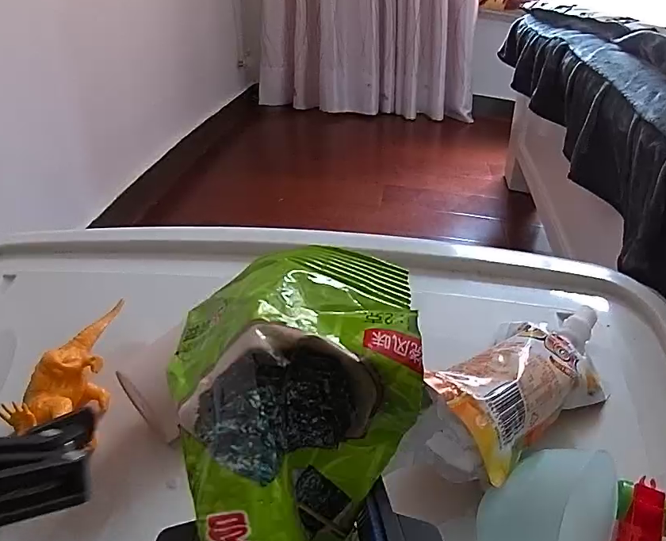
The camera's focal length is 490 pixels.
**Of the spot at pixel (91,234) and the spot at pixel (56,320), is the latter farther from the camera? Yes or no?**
no

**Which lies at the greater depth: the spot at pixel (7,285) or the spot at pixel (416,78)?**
spot at pixel (416,78)

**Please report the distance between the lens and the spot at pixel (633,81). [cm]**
48.0

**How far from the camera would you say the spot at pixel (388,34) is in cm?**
163.2

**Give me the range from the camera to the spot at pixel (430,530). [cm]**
8.5

